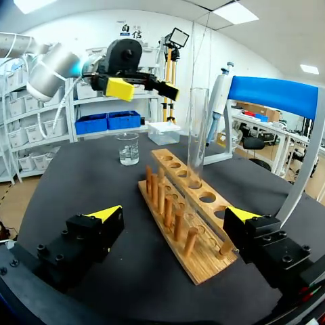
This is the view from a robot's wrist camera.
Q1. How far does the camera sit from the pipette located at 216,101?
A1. about 30.1 centimetres

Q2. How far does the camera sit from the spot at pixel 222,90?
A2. about 28.7 centimetres

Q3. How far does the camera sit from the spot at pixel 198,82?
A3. about 240.0 centimetres

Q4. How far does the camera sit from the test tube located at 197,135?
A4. about 15.5 centimetres

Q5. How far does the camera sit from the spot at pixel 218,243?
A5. about 17.3 centimetres

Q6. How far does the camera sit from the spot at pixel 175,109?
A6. about 247.8 centimetres

